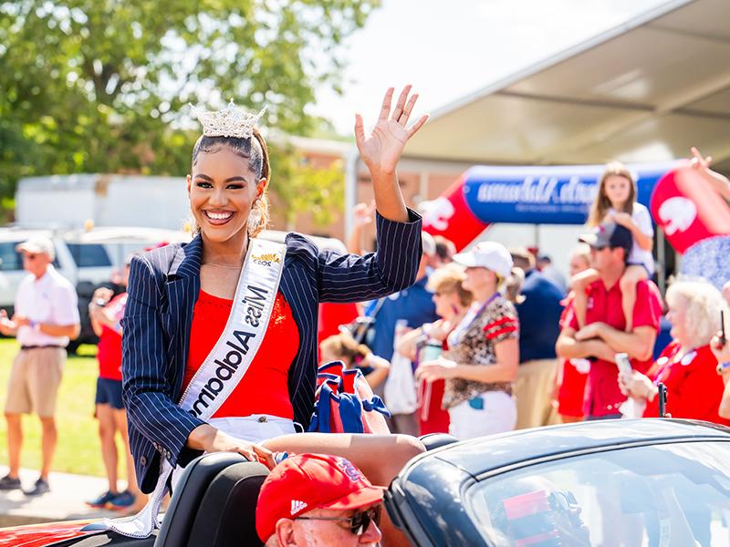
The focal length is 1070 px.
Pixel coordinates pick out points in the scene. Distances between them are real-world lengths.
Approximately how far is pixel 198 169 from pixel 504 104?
12518 mm

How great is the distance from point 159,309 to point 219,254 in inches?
11.3

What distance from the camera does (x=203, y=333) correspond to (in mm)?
2983

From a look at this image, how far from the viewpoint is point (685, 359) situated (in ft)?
17.0

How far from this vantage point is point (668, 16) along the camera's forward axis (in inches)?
494

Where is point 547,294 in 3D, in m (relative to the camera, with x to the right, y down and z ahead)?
(1.35, 0.15, 7.88)

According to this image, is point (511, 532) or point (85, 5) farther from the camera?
point (85, 5)

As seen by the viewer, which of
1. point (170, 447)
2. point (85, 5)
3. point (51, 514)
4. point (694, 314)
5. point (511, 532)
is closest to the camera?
point (511, 532)

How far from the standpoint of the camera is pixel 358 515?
2275 millimetres

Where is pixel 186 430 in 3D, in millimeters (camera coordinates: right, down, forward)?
(-462, 408, 2774)

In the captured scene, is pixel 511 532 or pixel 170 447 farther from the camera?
pixel 170 447

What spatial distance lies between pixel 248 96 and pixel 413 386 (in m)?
23.9

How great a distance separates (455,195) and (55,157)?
873 inches

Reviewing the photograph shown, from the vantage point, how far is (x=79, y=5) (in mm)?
29225

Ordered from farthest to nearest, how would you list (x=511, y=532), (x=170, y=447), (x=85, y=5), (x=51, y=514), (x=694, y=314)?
(x=85, y=5) > (x=51, y=514) > (x=694, y=314) > (x=170, y=447) > (x=511, y=532)

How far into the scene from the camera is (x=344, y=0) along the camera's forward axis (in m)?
31.6

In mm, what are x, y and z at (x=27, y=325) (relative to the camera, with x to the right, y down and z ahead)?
(-2716, 423, 8620)

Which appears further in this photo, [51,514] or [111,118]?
[111,118]

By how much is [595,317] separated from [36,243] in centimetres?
457

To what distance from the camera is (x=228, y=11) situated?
99.2 ft

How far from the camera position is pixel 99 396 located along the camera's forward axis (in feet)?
26.5

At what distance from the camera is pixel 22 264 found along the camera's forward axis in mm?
19443

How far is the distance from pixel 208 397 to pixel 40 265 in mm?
6076
